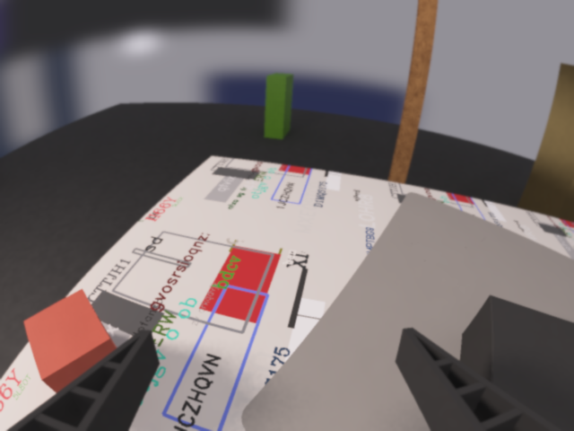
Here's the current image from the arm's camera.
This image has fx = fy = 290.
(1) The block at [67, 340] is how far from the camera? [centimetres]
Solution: 10.6cm
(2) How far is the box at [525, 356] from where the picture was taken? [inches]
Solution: 4.2in
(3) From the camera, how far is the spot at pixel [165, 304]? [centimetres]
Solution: 18.8cm
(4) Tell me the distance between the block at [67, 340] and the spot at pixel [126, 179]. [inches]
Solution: 90.4in
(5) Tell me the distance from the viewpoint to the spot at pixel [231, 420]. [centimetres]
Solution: 12.5cm
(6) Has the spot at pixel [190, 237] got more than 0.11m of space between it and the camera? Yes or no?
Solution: yes
